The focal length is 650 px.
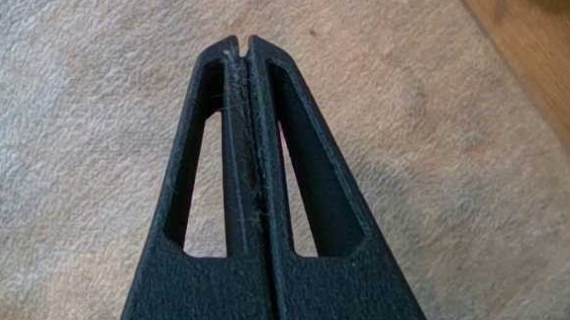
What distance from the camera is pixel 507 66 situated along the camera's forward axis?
2.269 ft

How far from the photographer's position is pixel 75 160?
24.56 inches

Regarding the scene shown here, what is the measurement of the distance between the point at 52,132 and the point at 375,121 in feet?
1.06

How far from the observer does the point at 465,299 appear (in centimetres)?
69.7

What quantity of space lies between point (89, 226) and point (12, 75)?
6.67 inches

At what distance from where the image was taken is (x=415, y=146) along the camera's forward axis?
0.68 metres

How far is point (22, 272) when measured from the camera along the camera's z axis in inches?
24.51

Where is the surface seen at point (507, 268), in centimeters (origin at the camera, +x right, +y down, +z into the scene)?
(21.8, 10.7, 70.2)

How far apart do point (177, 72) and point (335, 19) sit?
0.17 metres

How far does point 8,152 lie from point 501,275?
0.51 meters

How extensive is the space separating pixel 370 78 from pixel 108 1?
27.5cm

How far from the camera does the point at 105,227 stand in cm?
63.3

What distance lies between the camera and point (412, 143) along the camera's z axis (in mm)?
680

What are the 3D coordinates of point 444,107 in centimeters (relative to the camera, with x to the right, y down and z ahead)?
(15.8, -5.4, 68.3)

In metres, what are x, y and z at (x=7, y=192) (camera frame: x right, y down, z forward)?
(-0.275, 0.034, 0.615)

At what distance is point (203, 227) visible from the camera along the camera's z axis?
2.090ft

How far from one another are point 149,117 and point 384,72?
24.1 cm

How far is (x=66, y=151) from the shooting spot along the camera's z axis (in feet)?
2.04
